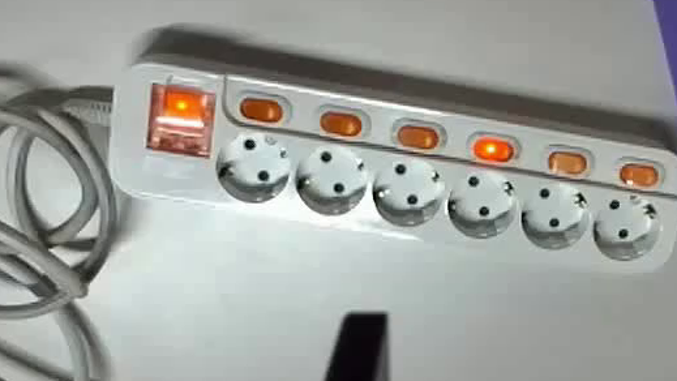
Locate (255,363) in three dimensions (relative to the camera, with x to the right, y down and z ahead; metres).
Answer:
(-0.050, 0.107, 0.598)

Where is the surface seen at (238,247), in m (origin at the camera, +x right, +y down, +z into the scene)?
(-0.058, 0.034, 0.577)

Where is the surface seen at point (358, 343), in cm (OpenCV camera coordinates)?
(0.3, 2.3, 14.5)

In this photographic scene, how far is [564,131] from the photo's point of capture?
0.521 m

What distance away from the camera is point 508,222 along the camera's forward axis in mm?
536

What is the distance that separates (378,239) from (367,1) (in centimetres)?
13.8

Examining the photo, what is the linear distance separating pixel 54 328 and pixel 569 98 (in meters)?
0.332

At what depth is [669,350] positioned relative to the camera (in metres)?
0.589

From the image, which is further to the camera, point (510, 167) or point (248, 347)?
point (248, 347)

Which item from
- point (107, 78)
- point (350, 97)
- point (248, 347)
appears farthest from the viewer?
point (248, 347)

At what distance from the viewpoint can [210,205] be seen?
0.530 meters

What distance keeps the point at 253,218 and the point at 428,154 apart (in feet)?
0.378

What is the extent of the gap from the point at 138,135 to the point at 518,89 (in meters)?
0.210

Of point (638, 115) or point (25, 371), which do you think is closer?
point (638, 115)

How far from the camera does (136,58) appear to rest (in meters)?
0.549

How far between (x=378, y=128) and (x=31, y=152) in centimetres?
19.5

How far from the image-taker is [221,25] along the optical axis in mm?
543

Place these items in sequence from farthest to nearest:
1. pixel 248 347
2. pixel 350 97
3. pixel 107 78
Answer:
pixel 248 347, pixel 107 78, pixel 350 97

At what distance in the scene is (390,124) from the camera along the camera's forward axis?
51.9 cm

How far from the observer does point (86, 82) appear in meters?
0.554

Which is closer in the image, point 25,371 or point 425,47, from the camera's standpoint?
point 425,47

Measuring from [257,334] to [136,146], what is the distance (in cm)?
14.2

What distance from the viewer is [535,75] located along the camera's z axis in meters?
0.544
